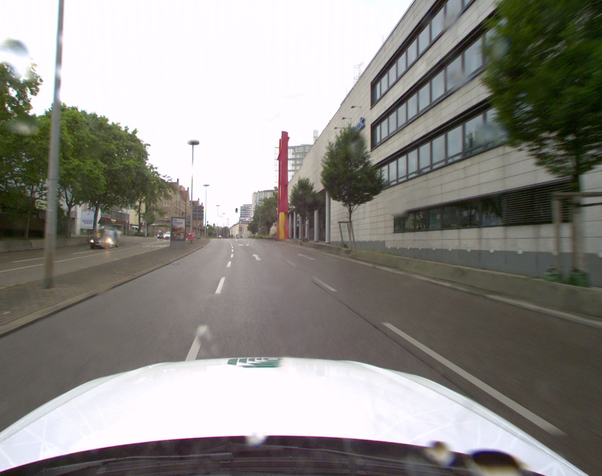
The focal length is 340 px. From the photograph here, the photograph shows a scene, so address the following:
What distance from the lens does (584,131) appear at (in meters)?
7.39

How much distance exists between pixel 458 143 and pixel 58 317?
2020 cm

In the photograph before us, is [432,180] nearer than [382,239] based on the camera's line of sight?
Yes

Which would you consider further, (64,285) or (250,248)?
(250,248)

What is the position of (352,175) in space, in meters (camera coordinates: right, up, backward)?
(2.96, 3.73, -21.34)

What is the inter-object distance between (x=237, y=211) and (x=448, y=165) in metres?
55.6

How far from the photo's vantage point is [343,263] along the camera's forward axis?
16.1 m

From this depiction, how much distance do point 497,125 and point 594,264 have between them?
6.59 meters

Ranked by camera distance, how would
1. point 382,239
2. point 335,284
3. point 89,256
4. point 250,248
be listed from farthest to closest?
point 250,248, point 382,239, point 89,256, point 335,284

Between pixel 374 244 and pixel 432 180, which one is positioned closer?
pixel 432 180

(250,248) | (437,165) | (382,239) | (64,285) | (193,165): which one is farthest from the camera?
(193,165)

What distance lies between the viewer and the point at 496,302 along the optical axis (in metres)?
7.85

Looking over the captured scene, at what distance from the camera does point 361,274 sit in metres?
12.3

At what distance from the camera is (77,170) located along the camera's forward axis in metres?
29.1

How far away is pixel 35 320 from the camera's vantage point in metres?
5.23

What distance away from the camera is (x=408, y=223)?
25958 mm

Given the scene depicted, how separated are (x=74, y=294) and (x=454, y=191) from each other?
17791 millimetres

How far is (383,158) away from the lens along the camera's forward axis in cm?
2783

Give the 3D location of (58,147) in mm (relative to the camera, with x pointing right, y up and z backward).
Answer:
(-6168, 2279, -7809)

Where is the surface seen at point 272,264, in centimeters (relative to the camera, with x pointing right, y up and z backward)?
(-141, -121, -1569)

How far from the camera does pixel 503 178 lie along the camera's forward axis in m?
15.7

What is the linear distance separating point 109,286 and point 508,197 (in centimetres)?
1524

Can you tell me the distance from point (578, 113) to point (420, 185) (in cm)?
1533
